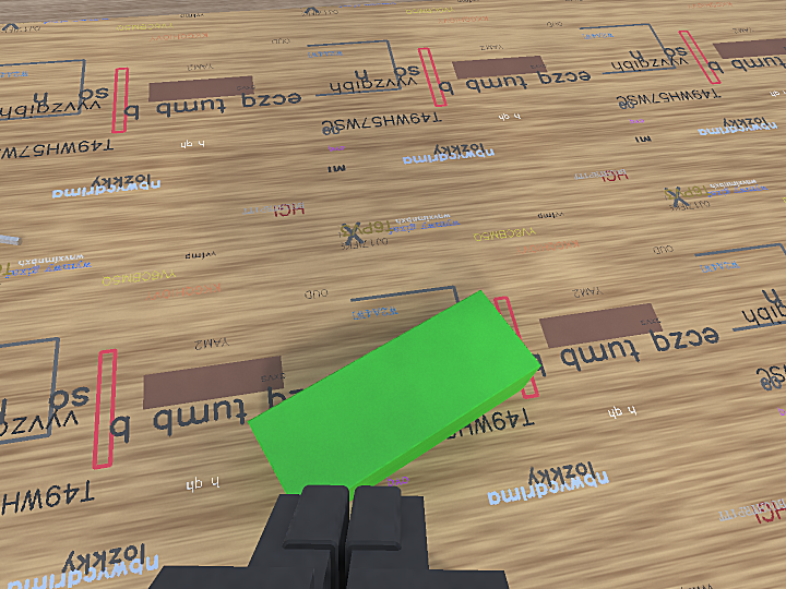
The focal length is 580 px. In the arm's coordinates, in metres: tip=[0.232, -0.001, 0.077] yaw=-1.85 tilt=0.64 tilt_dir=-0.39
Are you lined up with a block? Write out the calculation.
Block: pixel (395, 399)
Going straight down, the gripper lands at: (349, 565)
Offset right in the picture ≈ 0.015 m
Offset up in the picture ≈ 0.059 m
Picture right, in the arm's axes = (cos(yaw), sin(yaw)) = (cos(-1.85), sin(-1.85)) = (-0.276, -0.961)
Picture up, in the arm's axes = (-sin(yaw), cos(yaw)) = (0.961, -0.276)
Move = offset right × picture right + offset up × picture up = 0.015 × (-0.276, -0.961) + 0.059 × (0.961, -0.276) = (0.053, -0.031) m
New position = tip + move = (0.232, -0.001) + (0.053, -0.031) = (0.285, -0.032) m
Length of the move = √(0.053² + (-0.031)²) = 0.061 m
Lined up (within 0.02 m)? 0.061 ≥ 0.02, so no
